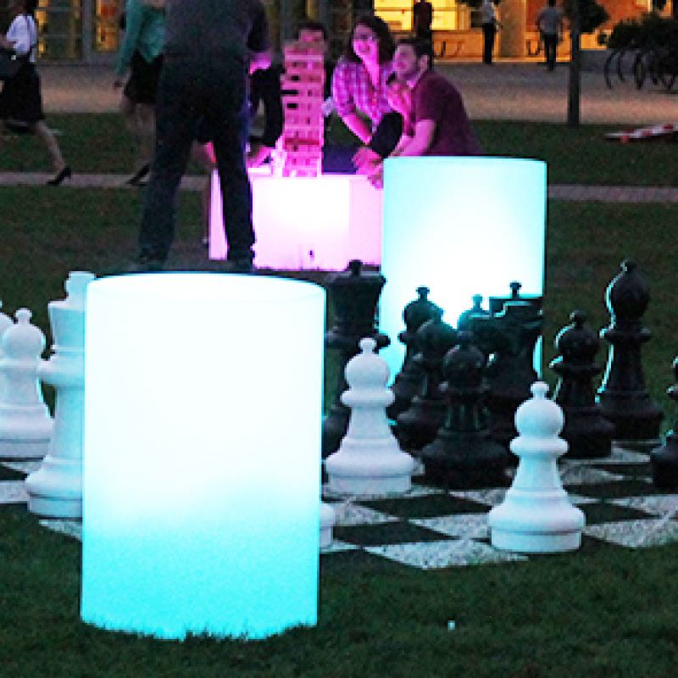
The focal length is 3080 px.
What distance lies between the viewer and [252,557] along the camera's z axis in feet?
22.5

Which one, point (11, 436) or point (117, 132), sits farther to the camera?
point (117, 132)

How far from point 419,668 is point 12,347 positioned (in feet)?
11.9

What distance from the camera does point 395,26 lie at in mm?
77982

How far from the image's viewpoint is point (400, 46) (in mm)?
15458

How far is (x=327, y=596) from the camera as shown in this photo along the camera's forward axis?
7.54m

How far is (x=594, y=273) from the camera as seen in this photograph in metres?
18.4

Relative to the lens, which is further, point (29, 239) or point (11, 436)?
point (29, 239)

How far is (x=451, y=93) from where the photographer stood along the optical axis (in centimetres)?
1565

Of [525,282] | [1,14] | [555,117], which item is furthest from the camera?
[1,14]

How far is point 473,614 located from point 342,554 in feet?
3.13

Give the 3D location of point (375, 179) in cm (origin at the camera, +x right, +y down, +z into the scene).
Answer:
(21, -93, 1789)

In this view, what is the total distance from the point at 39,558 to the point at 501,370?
2583 millimetres

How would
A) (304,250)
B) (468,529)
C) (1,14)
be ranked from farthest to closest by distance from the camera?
1. (1,14)
2. (304,250)
3. (468,529)

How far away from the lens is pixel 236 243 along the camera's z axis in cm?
1607

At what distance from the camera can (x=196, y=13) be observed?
1542 cm

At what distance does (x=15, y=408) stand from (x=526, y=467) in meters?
2.38

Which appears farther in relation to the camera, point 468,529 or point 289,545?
point 468,529

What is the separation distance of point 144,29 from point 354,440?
13282 millimetres

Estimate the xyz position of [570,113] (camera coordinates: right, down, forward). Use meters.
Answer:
(2.91, -2.83, 38.62)

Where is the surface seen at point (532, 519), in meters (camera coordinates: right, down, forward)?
(0.52, 0.49, 8.30)

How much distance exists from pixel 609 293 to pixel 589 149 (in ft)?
73.3

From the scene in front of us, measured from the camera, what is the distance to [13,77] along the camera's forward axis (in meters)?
25.8
